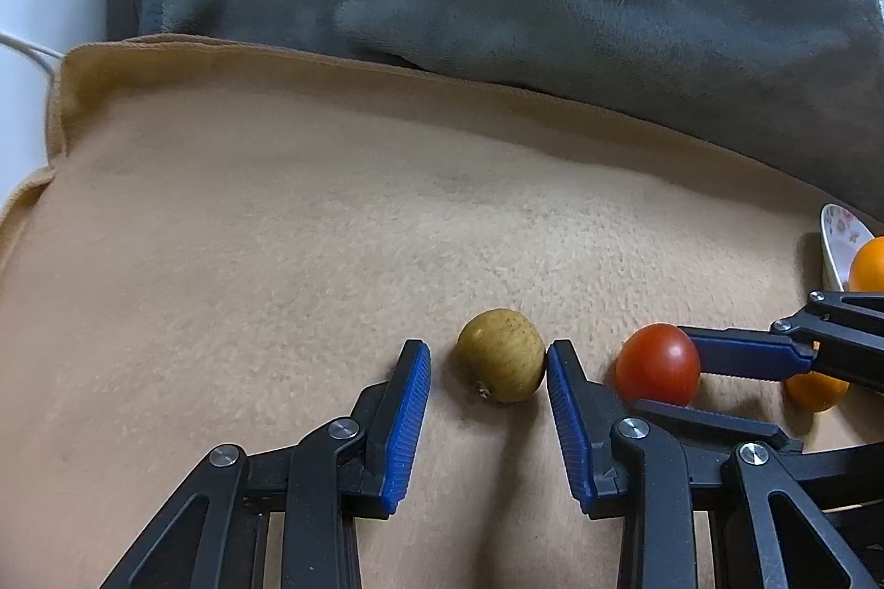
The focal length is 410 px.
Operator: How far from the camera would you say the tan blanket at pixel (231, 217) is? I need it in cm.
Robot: 12.7cm
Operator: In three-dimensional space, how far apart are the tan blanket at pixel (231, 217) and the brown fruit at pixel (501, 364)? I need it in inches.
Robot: 4.2in
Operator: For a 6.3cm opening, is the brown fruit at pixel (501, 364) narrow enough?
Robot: yes
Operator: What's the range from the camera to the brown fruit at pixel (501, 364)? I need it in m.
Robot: 0.111m
